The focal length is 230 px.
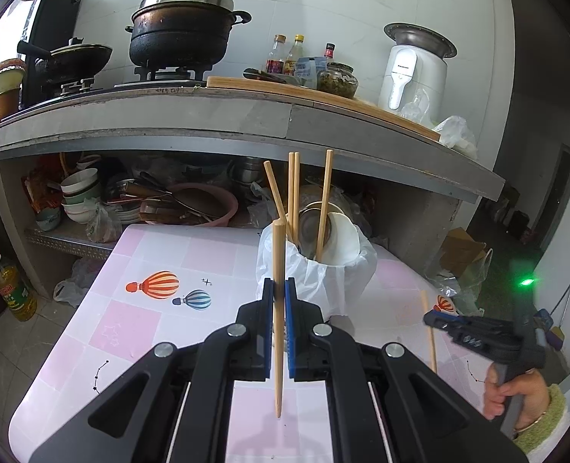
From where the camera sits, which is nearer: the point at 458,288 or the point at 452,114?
the point at 458,288

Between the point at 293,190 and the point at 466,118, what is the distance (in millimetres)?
1237

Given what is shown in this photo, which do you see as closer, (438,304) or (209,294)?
(209,294)

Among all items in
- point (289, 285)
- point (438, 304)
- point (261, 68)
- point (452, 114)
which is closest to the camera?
point (289, 285)

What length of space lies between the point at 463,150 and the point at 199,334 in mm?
777

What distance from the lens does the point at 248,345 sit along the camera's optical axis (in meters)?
0.074

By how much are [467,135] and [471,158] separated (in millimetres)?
81

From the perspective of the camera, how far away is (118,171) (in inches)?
32.82

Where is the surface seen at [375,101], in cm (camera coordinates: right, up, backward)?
(37.9, 53.9, -81.0)

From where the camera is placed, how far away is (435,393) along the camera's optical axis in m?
0.045

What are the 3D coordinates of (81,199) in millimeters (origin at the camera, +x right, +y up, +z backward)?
(-630, 98, -515)

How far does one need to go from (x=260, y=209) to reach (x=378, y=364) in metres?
0.619

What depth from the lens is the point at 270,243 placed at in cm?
25.0

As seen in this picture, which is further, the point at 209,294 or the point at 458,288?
the point at 458,288

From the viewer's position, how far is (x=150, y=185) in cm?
62.6

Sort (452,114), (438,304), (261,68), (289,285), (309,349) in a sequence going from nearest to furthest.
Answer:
(309,349)
(289,285)
(438,304)
(261,68)
(452,114)

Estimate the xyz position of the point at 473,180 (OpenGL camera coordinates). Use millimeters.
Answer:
(446, 117, -409)

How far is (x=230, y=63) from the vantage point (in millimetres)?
692

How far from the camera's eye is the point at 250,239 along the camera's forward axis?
495mm

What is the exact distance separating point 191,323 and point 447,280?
82.4cm

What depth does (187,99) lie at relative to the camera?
0.954ft

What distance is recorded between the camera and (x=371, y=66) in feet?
2.384

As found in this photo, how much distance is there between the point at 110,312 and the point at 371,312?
0.448 m
